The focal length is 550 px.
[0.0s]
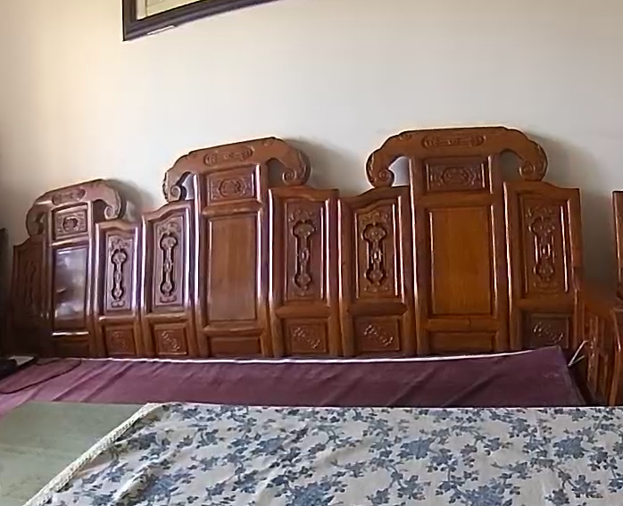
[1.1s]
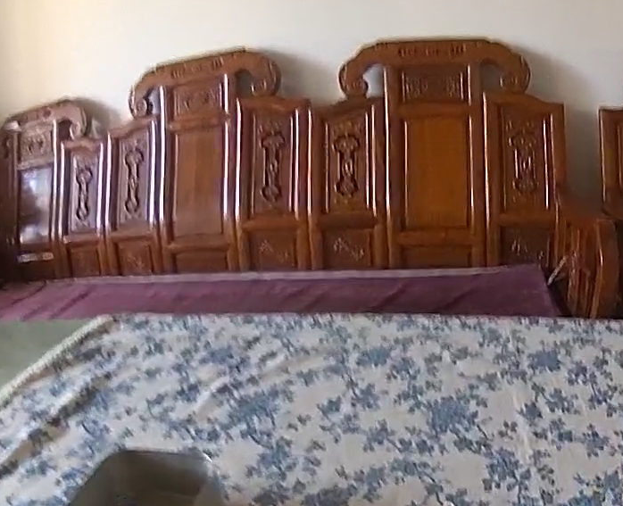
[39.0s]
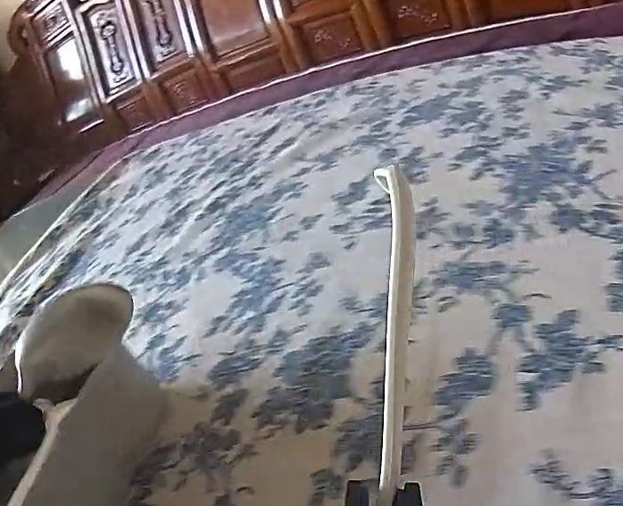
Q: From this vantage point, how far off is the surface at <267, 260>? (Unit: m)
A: about 0.37m
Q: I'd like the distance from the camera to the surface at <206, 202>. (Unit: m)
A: about 0.52m
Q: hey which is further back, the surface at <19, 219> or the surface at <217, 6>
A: the surface at <217, 6>
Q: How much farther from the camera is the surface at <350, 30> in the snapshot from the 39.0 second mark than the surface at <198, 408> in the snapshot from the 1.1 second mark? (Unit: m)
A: 0.60m
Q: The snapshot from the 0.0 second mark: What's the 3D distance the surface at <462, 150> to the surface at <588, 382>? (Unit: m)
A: about 0.74m
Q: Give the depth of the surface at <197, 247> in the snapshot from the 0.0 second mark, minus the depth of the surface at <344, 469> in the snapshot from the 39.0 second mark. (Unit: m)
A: 1.59m
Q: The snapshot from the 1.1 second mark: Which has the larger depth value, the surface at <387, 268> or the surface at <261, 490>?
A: the surface at <387, 268>
